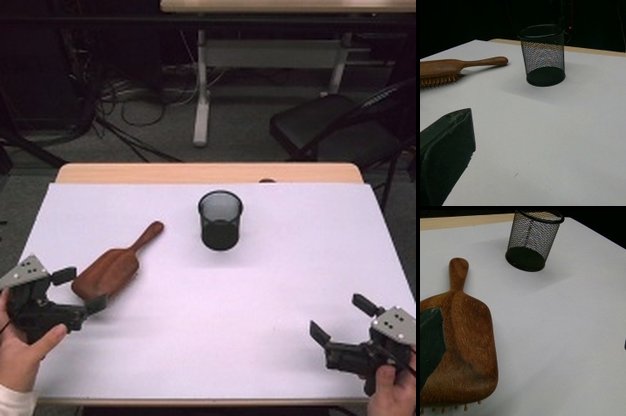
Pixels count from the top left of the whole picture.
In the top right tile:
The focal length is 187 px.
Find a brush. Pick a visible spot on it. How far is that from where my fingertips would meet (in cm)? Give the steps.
Where the fingertips would meet: at (562, 113), depth ~ 11.2 cm
Brush: at (434, 68), depth ~ 39.4 cm
Ahead = object depth - fingertip depth = 39.4 - 11.2 = 28.2 cm
Right of the fingertips ~ -25.0 cm
Down from the fingertips ~ -8.0 cm
Distance = sqrt(ahead**2 + right**2 + down**2) = sqrt(28.2**2 + (-25.0)**2 + (-8.0)**2) = 38.5 cm
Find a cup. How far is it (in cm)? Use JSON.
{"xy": [544, 53], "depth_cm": 32.9}
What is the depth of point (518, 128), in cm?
27.1
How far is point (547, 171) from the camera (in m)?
0.207
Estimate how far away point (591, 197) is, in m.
0.179
